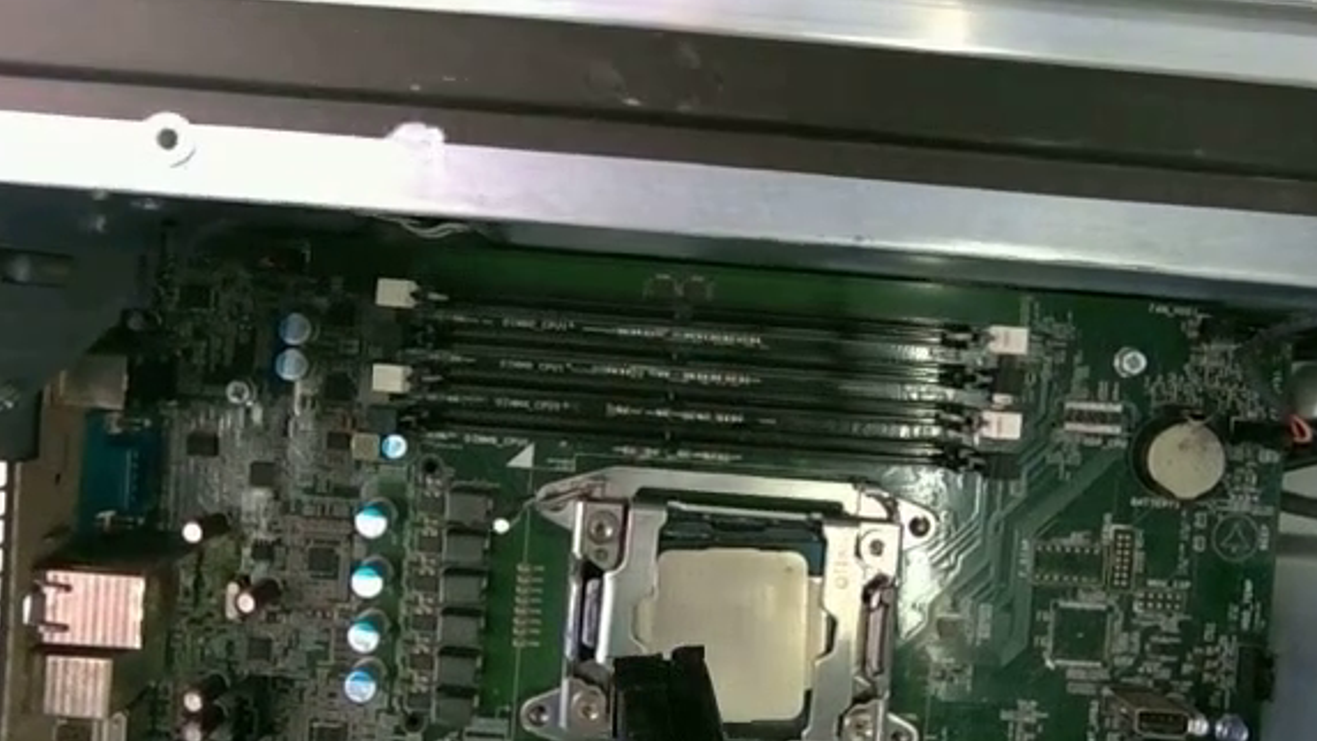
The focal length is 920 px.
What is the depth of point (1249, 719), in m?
0.238
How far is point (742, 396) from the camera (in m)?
0.232
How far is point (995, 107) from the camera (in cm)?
8.3
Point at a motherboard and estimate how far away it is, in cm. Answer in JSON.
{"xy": [415, 477], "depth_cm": 23.3}
